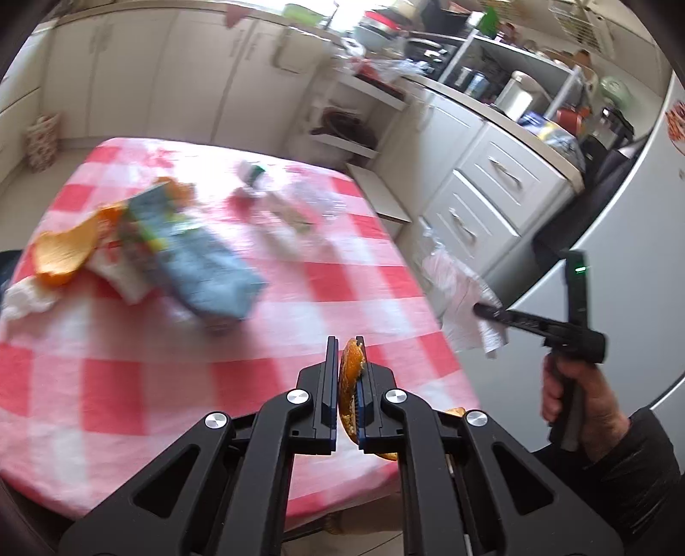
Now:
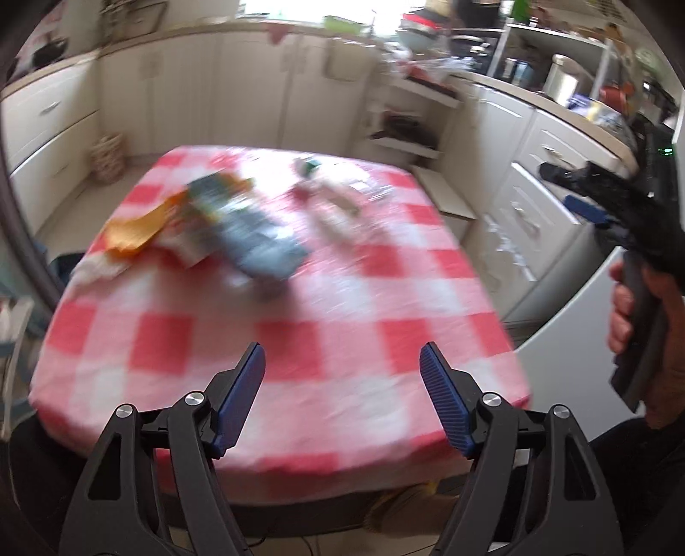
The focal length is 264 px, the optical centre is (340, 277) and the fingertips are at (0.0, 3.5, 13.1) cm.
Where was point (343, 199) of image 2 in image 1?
[292, 213]
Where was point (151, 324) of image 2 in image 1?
[96, 373]
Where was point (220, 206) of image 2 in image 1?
[163, 229]
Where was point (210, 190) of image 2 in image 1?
[152, 208]
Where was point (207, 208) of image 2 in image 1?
[150, 232]
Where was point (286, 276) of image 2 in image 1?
[243, 315]
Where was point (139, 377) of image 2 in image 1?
[97, 441]
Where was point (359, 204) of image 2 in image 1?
[309, 219]
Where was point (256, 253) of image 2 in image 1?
[208, 289]
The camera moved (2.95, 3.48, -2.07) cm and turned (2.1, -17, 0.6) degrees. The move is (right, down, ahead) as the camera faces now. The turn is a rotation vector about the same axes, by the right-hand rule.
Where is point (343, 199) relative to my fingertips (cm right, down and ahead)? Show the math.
Same point in image 1: (292, 213)
Lens distortion: small
Corrected for the turn = (292, 213) rotated by (-2.1, 17, -0.6) degrees = (370, 224)
Parallax in x = 370 - 343 = 27 px
Pixels from centre = 370 - 340 = 30 px
Depth = (focal length * move right - pixels from centre * move ahead) / parallax = (264 * 2.95 - 30 * (-2.07)) / 27 = (778.8 - (-62.1)) / 27 = 840.9 / 27 = 31.1 cm
Right of the camera ~ 0.3 cm
Down from the camera ~ -9.5 cm
From the fingertips = (right, down, depth) - fingertips = (0.3, -9.5, 31.1) - (0.0, 3.5, 13.1) = (0.3, -13.0, 18.0) cm
Would closing now pinch that exact spot? no
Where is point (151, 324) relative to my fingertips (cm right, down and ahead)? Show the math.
Same point in image 1: (96, 373)
Lens distortion: too large to triangulate
Depth ~ 18.1 cm
Right of the camera ~ -16.2 cm
Down from the camera ~ 4.0 cm
From the fingertips = (right, down, depth) - fingertips = (-16.2, 4.0, 18.1) - (0.0, 3.5, 13.1) = (-16.2, 0.5, 5.0) cm
Would closing now pinch that exact spot? no
